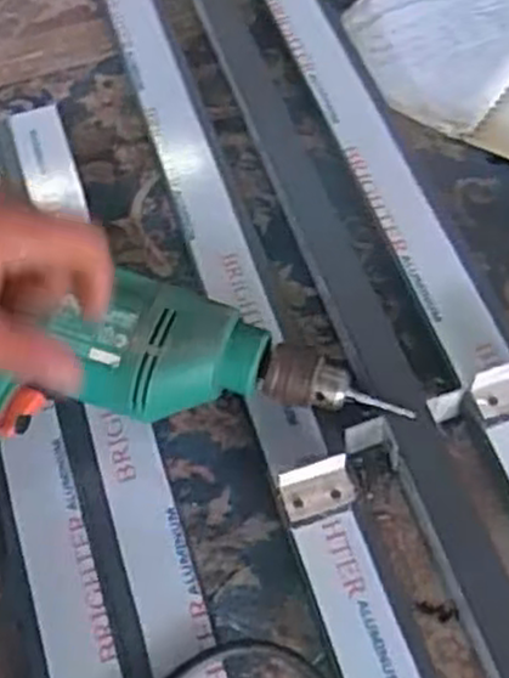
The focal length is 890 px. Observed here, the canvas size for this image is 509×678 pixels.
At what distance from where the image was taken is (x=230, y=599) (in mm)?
541

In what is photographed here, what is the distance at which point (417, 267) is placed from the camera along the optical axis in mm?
588

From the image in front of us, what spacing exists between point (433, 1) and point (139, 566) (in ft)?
1.715

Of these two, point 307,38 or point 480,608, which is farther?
point 307,38

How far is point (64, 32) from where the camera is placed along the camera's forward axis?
758mm

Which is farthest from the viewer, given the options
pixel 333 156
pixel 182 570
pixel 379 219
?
pixel 333 156

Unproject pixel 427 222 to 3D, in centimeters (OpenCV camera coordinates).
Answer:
(11.6, -7.9, 59.4)

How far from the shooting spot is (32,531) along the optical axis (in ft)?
1.749

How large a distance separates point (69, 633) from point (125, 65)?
44.1cm

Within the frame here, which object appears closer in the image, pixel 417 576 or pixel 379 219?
pixel 417 576

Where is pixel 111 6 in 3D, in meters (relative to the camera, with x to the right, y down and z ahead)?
(-0.128, -0.295, 0.754)

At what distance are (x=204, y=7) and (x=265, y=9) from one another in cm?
7.1

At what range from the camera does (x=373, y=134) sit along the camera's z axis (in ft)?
2.050

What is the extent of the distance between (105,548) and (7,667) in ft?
0.274

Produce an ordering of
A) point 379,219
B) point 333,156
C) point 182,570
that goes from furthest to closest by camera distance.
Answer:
point 333,156 → point 379,219 → point 182,570

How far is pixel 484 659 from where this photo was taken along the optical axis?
517mm

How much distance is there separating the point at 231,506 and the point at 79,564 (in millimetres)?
97

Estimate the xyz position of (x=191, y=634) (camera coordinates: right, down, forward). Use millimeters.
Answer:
(-35, 157, 504)

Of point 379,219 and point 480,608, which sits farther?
point 379,219

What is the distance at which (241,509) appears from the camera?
1.844ft

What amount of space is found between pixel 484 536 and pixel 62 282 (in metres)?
0.290

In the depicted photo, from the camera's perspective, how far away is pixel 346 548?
524 millimetres

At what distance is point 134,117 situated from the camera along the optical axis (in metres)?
0.706
